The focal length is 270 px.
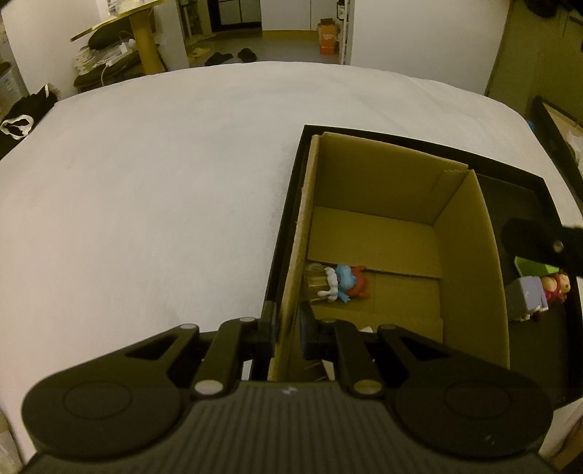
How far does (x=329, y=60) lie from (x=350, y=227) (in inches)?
76.18

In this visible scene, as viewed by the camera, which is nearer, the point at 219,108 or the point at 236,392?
the point at 236,392

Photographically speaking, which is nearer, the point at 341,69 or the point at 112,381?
the point at 112,381

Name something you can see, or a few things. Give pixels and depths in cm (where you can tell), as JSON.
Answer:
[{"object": "black tray", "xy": [288, 219], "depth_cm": 27.6}, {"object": "open cardboard box", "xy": [469, 255], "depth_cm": 19.1}, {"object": "grey-lilac cube", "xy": [528, 297]}, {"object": "green hexagonal block", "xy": [533, 266]}, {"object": "white bed", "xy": [146, 201], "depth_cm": 32.2}, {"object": "clear little jar", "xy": [316, 283]}]

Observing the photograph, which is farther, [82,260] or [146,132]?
[146,132]

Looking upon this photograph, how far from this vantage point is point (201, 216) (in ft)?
0.993

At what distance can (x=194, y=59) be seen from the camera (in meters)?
1.763

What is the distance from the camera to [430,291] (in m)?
0.235

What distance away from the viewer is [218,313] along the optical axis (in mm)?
240

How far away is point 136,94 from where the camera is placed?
0.534 metres

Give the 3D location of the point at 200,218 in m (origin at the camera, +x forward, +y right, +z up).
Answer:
(0.301, -0.101, 0.030)

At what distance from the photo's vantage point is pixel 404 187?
237mm

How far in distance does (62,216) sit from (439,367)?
482 millimetres

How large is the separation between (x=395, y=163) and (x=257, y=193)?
0.541ft

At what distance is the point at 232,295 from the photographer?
250 millimetres

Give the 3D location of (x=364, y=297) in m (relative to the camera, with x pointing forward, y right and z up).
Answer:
(0.234, 0.068, -0.047)

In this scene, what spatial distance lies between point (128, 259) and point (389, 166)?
0.956 ft

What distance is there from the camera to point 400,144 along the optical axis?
322 millimetres
